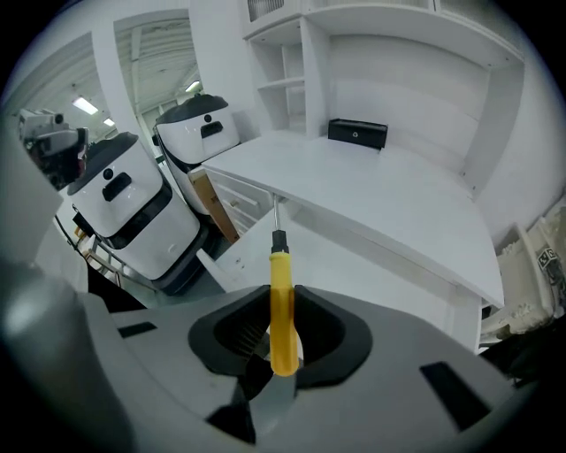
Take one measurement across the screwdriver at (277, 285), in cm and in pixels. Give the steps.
True size ≈ 1.8 cm
Edge pixels: (270, 286), (292, 285)
Apparent size = √((292 − 270)² + (286 − 285)²) = 22 px
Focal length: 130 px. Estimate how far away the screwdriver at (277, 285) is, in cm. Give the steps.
Depth = focal length × true size ÷ apparent size = 130 × 1.8 ÷ 22 = 10.6 cm
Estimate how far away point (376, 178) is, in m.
0.28
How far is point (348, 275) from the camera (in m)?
0.26
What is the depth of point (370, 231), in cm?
19.5
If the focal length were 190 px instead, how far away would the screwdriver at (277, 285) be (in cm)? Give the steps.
Depth = focal length × true size ÷ apparent size = 190 × 1.8 ÷ 22 = 15.5 cm
